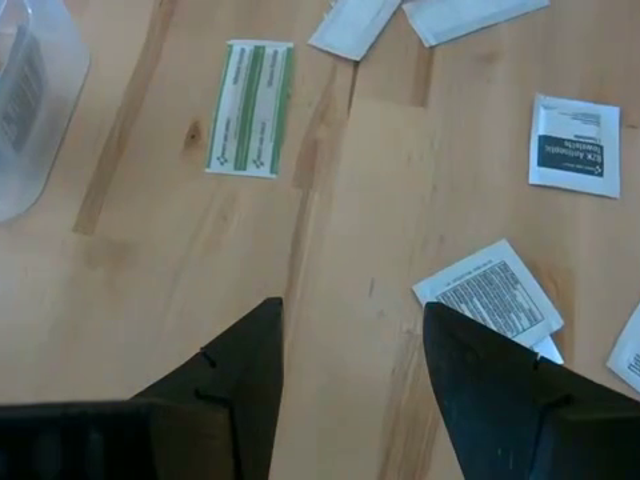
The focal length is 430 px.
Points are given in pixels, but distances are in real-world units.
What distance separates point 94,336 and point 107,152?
0.331 ft

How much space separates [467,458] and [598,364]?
0.535 feet

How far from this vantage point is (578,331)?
0.21 meters

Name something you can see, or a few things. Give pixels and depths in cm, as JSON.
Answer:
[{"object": "printed square packet", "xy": [492, 296], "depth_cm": 21.2}, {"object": "greenish strip", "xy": [251, 88], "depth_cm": 25.2}]

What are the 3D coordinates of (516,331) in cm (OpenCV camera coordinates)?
(9.5, 4.4, 20.7)

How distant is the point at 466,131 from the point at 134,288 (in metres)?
0.20

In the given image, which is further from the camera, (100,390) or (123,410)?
(100,390)

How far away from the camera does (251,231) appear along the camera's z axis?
0.23m

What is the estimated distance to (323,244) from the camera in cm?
22.4

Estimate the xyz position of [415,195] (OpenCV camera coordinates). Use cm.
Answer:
(5.1, -2.4, 23.2)

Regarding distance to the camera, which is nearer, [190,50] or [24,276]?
[24,276]

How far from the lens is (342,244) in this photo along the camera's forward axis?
0.22 meters

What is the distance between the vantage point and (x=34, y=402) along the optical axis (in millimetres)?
200

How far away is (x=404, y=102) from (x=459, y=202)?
6.7 centimetres

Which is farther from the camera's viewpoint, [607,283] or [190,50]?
[190,50]

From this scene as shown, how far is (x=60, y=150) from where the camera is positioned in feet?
0.79

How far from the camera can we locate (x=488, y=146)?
0.24m

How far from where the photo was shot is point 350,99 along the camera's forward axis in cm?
25.0
